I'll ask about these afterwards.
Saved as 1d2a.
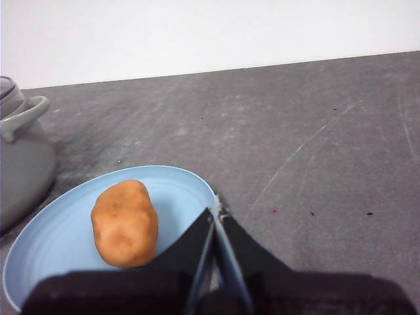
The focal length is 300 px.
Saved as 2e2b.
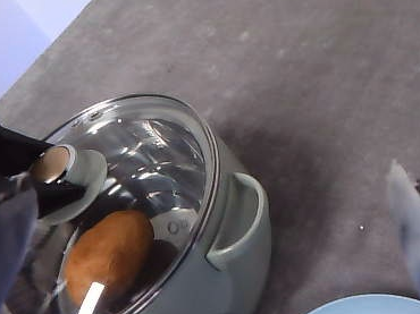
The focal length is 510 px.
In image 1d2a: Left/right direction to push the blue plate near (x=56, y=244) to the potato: right.
